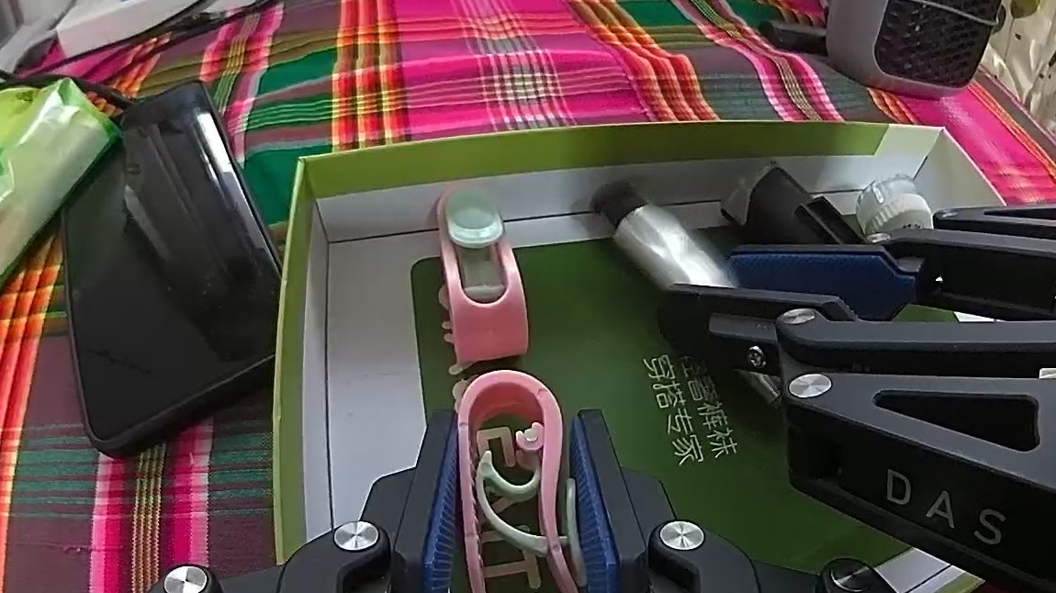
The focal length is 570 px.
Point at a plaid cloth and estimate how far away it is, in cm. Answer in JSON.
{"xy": [510, 19], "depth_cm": 27.1}
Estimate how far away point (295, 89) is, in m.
0.219
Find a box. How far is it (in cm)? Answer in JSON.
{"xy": [362, 343], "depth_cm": 14.8}
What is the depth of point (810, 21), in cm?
30.2
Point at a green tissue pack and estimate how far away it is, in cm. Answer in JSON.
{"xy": [45, 139], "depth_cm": 14.7}
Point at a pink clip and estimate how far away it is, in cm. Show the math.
Pixel: (489, 330)
Edge pixels: (445, 278), (518, 269)
Apparent size = √((518 - 445)² + (278 - 269)²) = 74 px
True size ≈ 1.8 cm
Distance from the camera = focal length × true size / apparent size = 570 × 1.8 / 74 = 13.9 cm
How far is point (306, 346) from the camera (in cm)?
12.5
